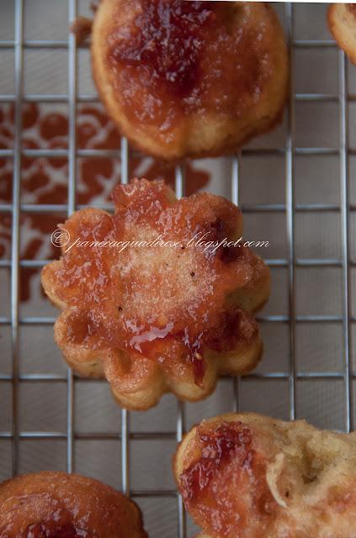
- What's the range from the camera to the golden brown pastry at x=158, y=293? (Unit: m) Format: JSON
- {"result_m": 0.312}
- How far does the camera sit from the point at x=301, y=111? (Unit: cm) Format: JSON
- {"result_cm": 36.0}
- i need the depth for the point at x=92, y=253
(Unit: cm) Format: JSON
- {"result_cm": 31.9}
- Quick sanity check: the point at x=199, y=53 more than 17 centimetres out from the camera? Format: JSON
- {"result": true}
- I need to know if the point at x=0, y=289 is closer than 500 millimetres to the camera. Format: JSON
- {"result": true}
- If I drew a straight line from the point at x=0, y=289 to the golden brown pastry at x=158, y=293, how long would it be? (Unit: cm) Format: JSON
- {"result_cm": 7.3}
